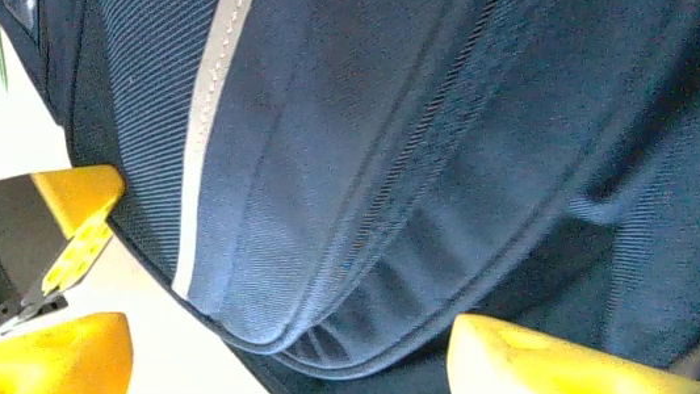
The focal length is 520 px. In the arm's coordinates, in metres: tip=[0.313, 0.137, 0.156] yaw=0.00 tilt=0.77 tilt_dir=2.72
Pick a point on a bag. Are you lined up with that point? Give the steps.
Bag: at (386, 78)
Going straight down, the gripper lands at: (453, 242)
Error right in the image ≈ -0.010 m
Error up in the image ≈ 0.045 m
Image right, in the arm's axes = (cos(yaw), sin(yaw)) = (cos(0.00), sin(0.00)) = (1.000, 0.000)
Image up, in the arm's axes = (-sin(yaw), cos(yaw)) = (0.000, 1.000)
Move = error right * image right + error up * image up = -0.010 * (1.000, 0.000) + 0.045 * (0.000, 1.000) = (-0.010, 0.045) m
New position = tip + move = (0.313, 0.137) + (-0.010, 0.045) = (0.303, 0.182) m
Length of the move = sqrt((-0.010)^2 + 0.045^2) = 0.046 m
Lined up (within 0.02 m)? 0.046 >= 0.02, so no
